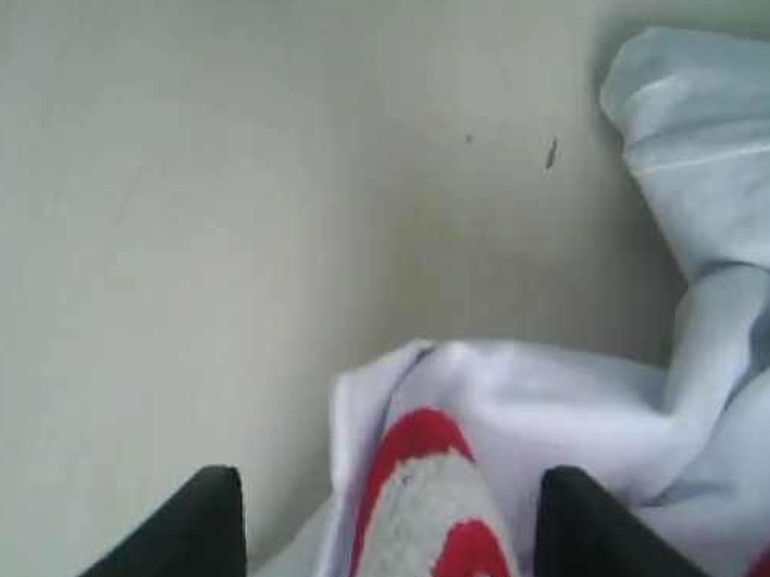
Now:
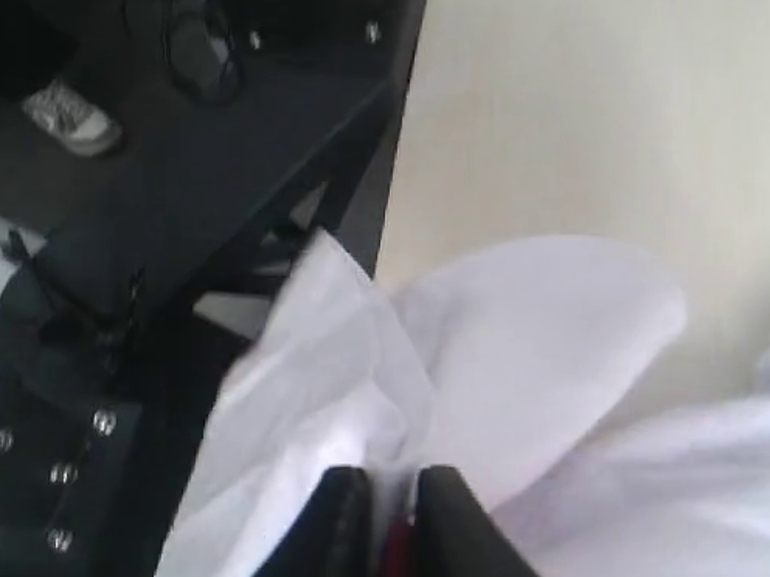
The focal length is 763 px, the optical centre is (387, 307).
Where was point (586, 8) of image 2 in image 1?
out of view
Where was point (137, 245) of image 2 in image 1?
out of view
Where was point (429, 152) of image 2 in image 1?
out of view
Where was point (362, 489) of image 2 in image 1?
on the gripper
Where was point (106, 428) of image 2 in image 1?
out of view
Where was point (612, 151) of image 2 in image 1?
out of view
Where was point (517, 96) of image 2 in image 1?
out of view
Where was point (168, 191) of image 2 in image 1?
out of view
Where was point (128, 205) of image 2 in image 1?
out of view
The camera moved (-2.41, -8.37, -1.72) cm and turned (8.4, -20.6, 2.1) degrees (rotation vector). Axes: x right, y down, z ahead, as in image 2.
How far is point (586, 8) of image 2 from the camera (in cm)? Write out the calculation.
Match in image 1: out of view, so can't triangulate
Estimated depth ≈ 42.7 cm
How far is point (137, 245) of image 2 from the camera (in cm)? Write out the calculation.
Match in image 1: out of view, so can't triangulate
Estimated depth ≈ 41.6 cm
